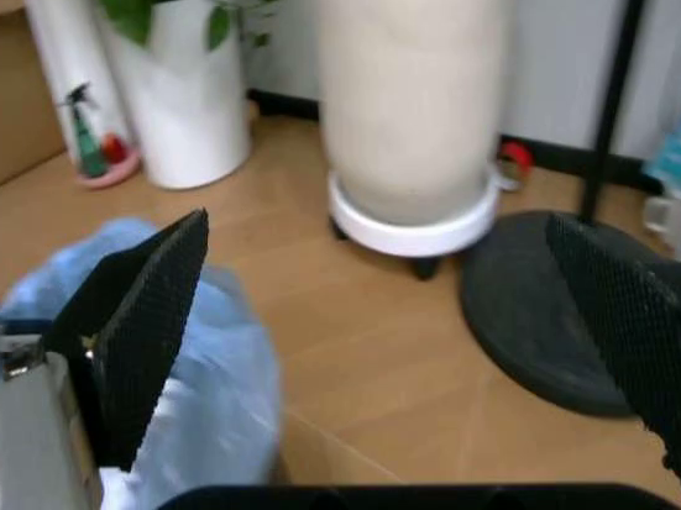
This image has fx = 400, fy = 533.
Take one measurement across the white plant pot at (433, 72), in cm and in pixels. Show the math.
Actual span ≈ 35.0 cm
Edge pixels: (320, 81), (503, 67)
Span in the image = sqrt((503 - 320)^2 + (81 - 67)^2) = 184 px
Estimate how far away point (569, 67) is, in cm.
102.0
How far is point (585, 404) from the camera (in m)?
0.62
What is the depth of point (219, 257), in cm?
99.9
